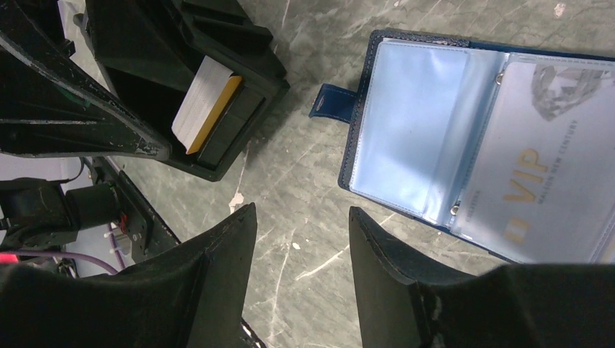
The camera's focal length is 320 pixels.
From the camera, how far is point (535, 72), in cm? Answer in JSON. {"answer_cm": 13.4}
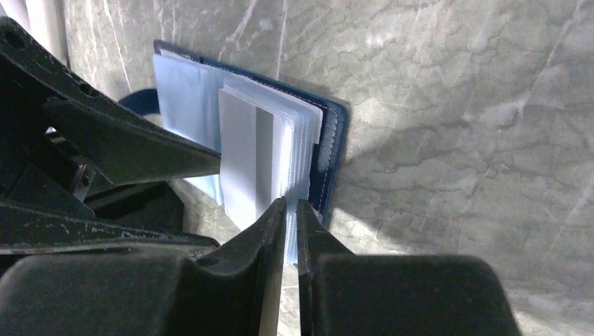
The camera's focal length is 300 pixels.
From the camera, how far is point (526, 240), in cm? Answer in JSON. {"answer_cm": 9.8}
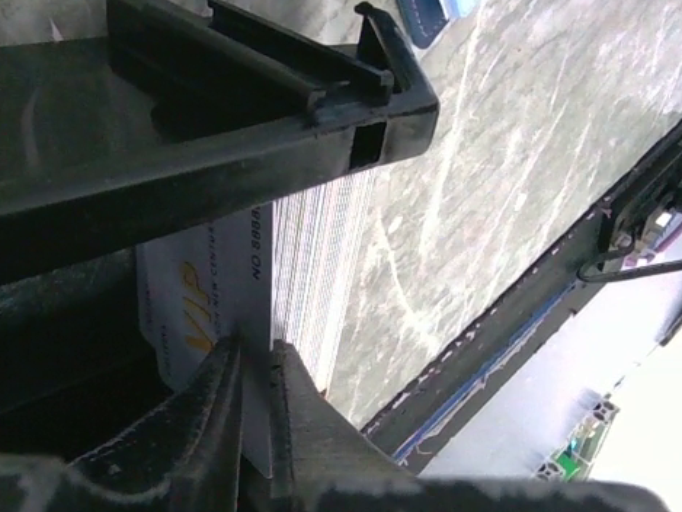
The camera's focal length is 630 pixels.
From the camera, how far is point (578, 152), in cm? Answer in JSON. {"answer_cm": 36.5}
